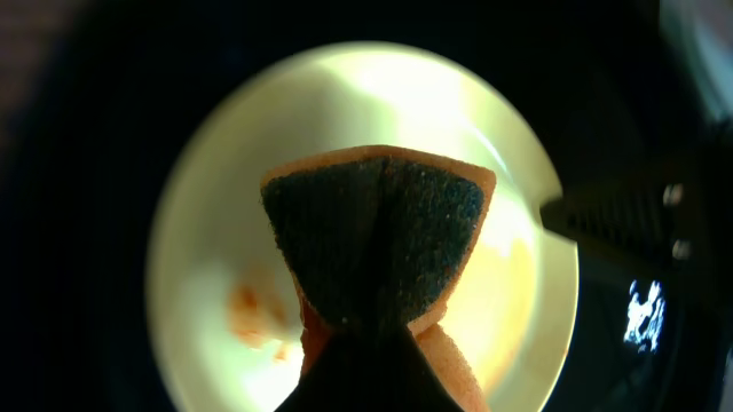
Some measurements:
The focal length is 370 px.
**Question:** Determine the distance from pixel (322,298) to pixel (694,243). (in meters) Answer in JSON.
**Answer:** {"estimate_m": 0.124}

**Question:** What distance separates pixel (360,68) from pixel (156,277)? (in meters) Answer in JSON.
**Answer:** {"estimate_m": 0.118}

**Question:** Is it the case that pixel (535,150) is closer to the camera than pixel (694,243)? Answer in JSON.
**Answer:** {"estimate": false}

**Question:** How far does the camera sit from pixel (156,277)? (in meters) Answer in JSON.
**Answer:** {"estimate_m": 0.133}

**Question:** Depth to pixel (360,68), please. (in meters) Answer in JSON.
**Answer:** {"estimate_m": 0.166}

